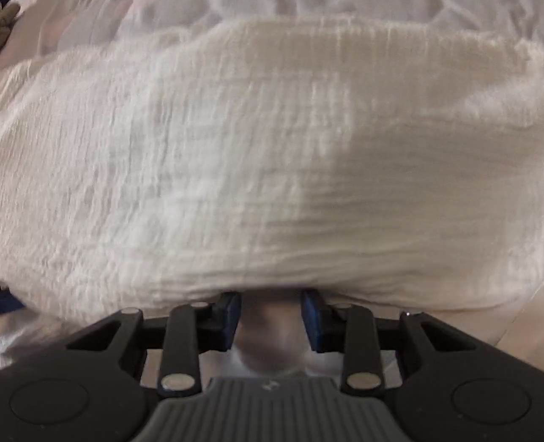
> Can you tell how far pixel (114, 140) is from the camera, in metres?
0.179 m.
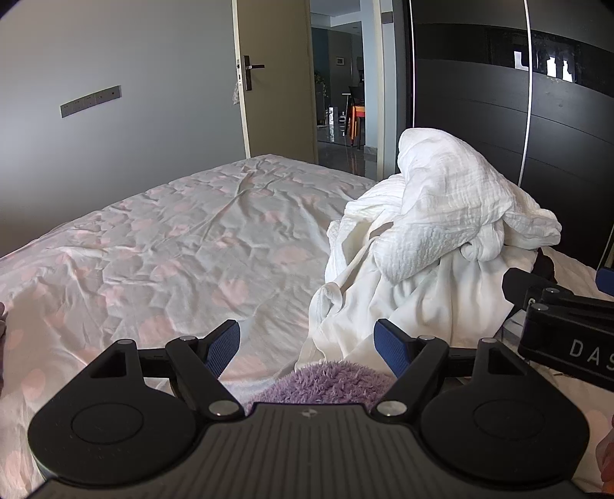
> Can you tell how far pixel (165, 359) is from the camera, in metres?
0.085 m.
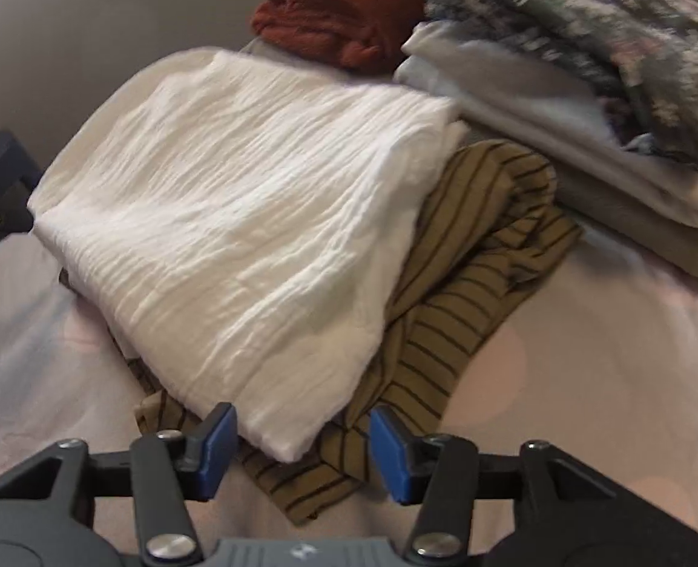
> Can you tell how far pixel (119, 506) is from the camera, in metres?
0.217 m.
